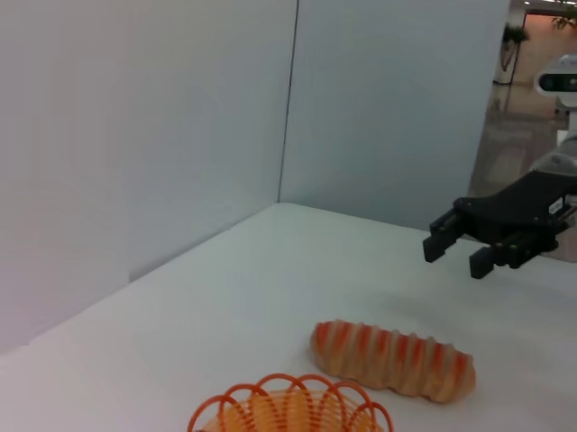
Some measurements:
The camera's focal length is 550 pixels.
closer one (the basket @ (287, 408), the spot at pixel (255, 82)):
The basket @ (287, 408).
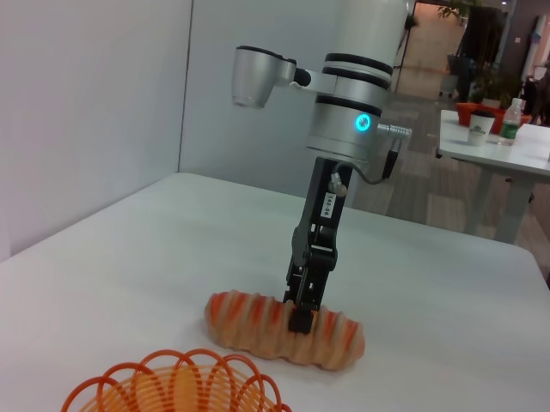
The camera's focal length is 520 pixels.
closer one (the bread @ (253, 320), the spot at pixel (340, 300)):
The bread @ (253, 320).
